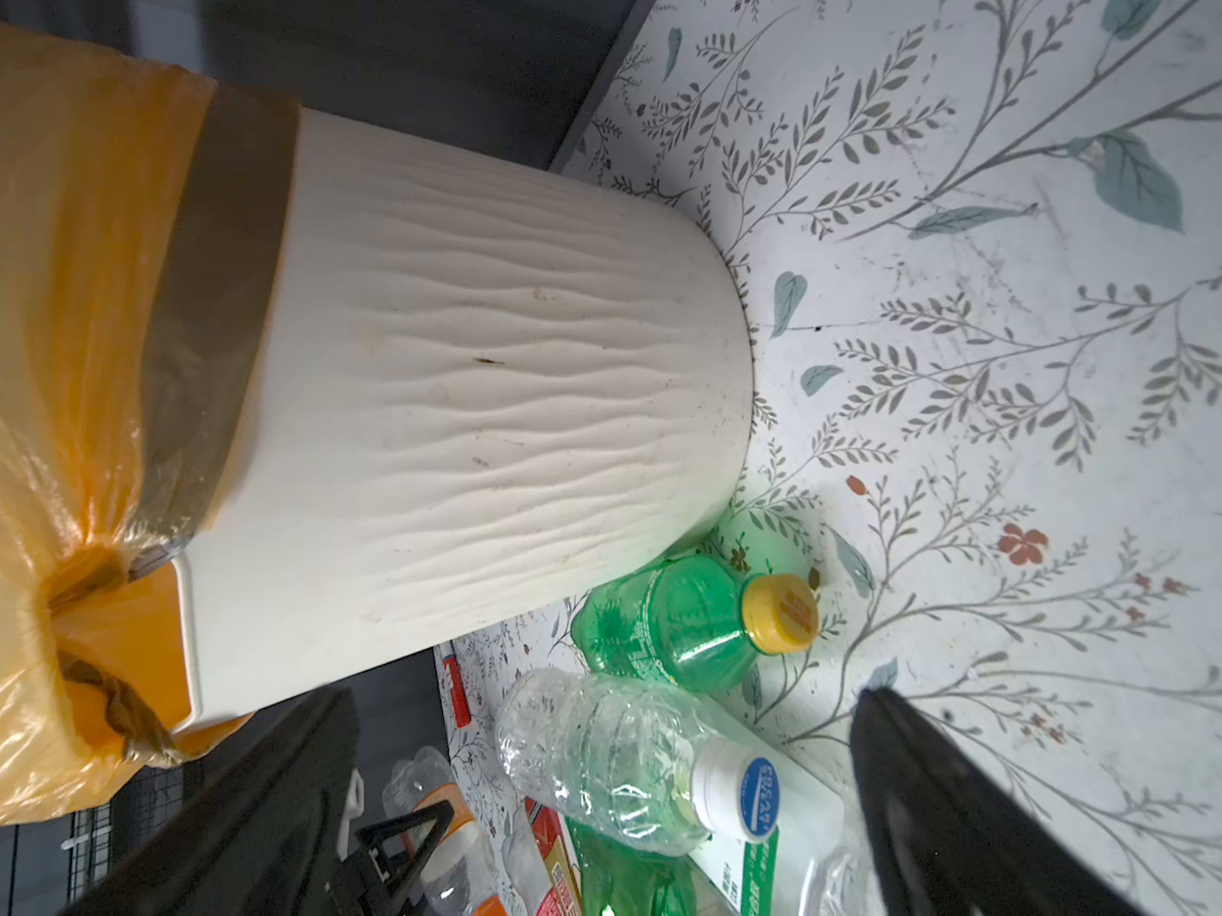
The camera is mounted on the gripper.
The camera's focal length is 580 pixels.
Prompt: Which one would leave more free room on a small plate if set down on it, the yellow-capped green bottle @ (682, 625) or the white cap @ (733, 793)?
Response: the white cap

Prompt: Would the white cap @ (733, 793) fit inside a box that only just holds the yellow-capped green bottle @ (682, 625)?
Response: yes

